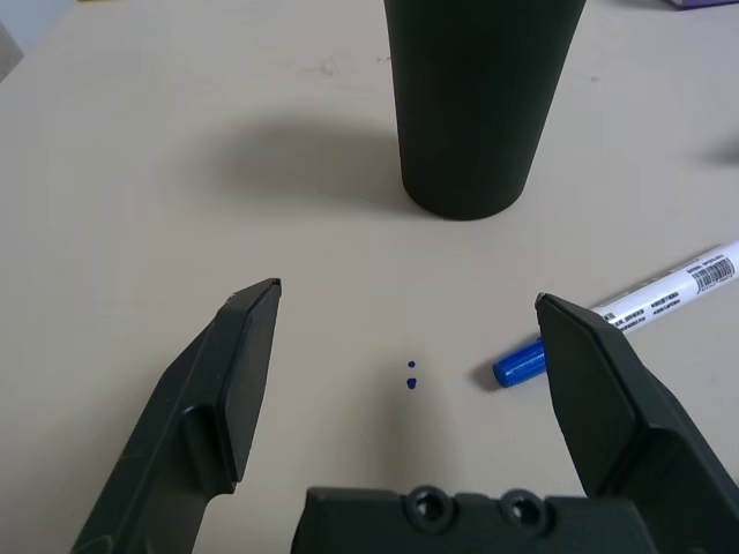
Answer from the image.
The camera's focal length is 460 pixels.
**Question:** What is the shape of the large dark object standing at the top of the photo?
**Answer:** A cylinder tapering towards its base

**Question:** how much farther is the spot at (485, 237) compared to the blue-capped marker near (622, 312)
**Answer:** Looks like 53 mm.

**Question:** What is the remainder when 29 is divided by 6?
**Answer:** Five

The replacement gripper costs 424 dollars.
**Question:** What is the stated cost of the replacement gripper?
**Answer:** The replacement gripper costs 424 dollars.

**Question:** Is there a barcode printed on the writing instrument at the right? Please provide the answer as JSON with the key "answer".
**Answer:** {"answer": "yes"}

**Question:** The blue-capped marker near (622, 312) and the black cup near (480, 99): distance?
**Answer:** About 99 mm apart.

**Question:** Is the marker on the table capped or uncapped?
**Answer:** The marker is capped.

